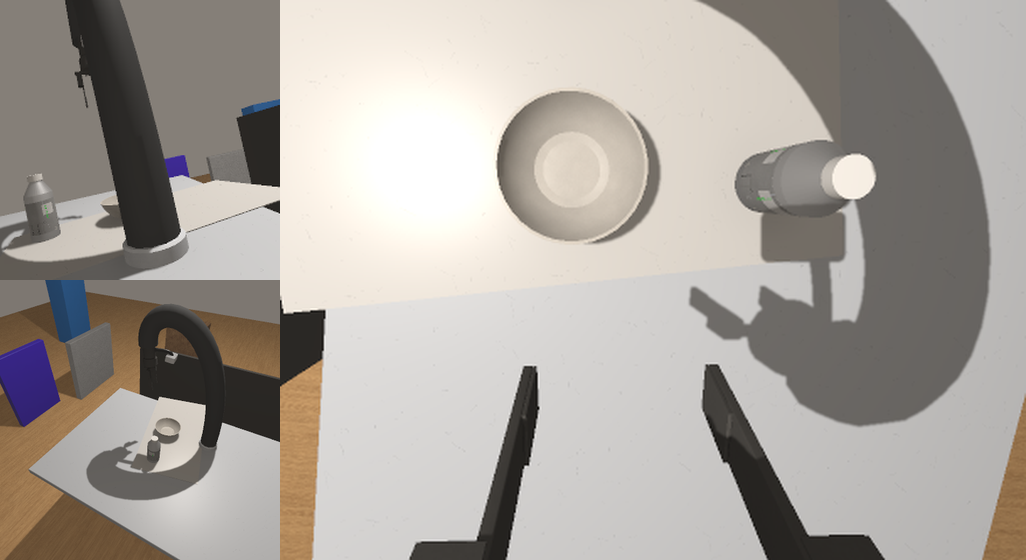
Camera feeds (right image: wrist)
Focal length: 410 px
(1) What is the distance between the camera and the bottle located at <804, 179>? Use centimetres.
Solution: 31.5 cm
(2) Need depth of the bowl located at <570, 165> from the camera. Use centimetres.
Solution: 38.0 cm
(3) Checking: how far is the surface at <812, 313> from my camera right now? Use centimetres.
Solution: 46.4 cm
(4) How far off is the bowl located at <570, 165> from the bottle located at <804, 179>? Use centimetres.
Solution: 20.3 cm
